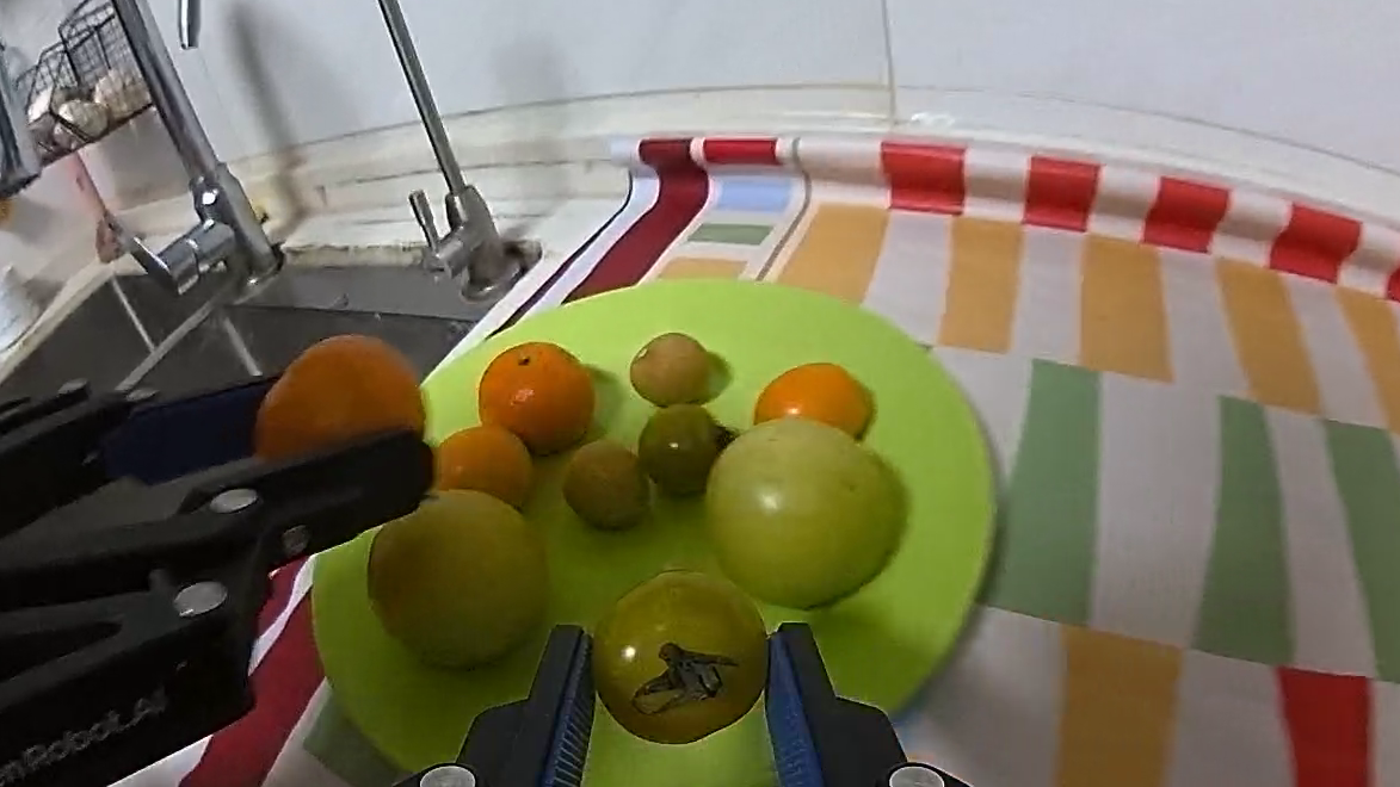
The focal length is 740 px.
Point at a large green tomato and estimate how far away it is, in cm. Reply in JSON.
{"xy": [807, 509], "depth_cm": 17.6}
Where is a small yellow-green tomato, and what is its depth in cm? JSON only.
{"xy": [678, 671], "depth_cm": 11.1}
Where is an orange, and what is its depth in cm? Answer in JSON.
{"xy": [341, 396], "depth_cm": 14.3}
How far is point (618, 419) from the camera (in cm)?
27.0
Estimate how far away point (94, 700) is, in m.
0.064
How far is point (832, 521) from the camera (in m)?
0.176
